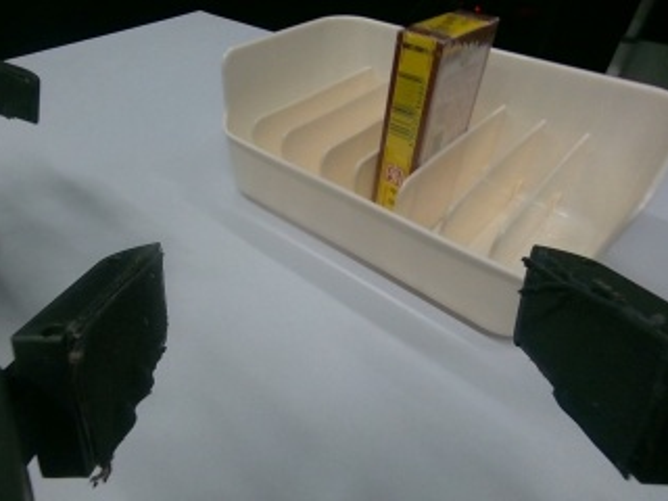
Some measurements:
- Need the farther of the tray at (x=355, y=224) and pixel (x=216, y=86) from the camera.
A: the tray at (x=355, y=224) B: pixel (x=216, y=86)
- B
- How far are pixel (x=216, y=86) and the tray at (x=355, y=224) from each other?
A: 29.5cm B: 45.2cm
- A
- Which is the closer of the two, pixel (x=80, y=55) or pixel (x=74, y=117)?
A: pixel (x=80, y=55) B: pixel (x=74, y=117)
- B
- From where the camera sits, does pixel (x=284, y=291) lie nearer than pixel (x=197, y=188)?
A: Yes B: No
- A
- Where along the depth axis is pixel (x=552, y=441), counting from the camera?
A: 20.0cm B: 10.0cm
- A
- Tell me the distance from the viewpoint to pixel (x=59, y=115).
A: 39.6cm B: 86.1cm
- A
